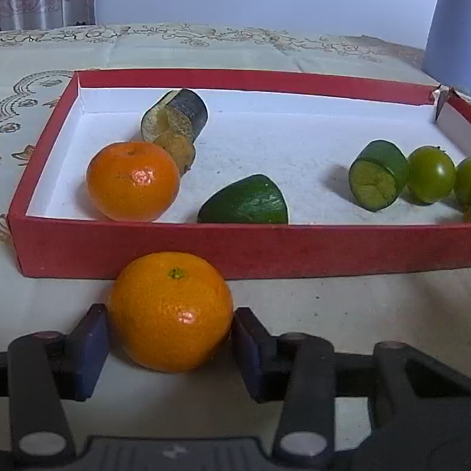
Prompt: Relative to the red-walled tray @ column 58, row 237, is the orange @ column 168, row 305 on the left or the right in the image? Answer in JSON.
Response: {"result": "right"}

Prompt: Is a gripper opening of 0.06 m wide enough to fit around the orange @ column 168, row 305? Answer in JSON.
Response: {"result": true}

